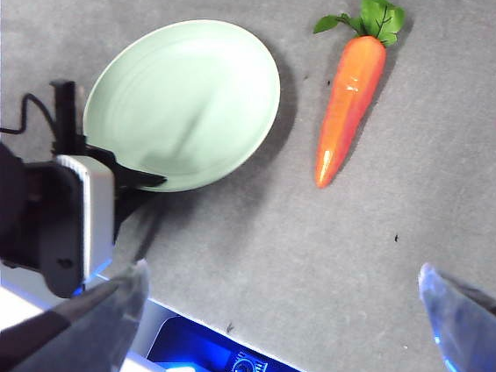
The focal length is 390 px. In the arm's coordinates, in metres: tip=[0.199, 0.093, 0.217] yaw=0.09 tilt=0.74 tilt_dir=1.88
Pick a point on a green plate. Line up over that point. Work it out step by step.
Green plate: at (184, 105)
Where the gripper would land: (334, 315)
Offset right in the image: about -0.150 m
Offset up in the image: about 0.211 m
Image right, in the arm's axes = (cos(yaw), sin(yaw)) = (cos(0.09), sin(0.09)) = (0.996, 0.090)
Image up, in the arm's axes = (-sin(yaw), cos(yaw)) = (-0.090, 0.996)
Move = offset right * image right + offset up * image up = -0.150 * (0.996, 0.090) + 0.211 * (-0.090, 0.996) = (-0.168, 0.197) m
Target = tip + move = (0.199, 0.093) + (-0.168, 0.197) = (0.031, 0.290) m
Distance to move = sqrt((-0.168)^2 + 0.197^2) = 0.259 m
Lined up already (within 0.02 m)? 0.259 >= 0.02, so no
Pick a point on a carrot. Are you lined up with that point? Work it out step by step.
Carrot: at (379, 22)
Where the gripper would land: (334, 315)
Offset right in the image: about 0.052 m
Offset up in the image: about 0.255 m
Image right, in the arm's axes = (cos(yaw), sin(yaw)) = (cos(0.09), sin(0.09)) = (0.996, 0.090)
Image up, in the arm's axes = (-sin(yaw), cos(yaw)) = (-0.090, 0.996)
Move = offset right * image right + offset up * image up = 0.052 * (0.996, 0.090) + 0.255 * (-0.090, 0.996) = (0.029, 0.259) m
Target = tip + move = (0.199, 0.093) + (0.029, 0.259) = (0.228, 0.352) m
Distance to move = sqrt(0.029^2 + 0.259^2) = 0.261 m
Lined up (within 0.02 m)? 0.261 >= 0.02, so no
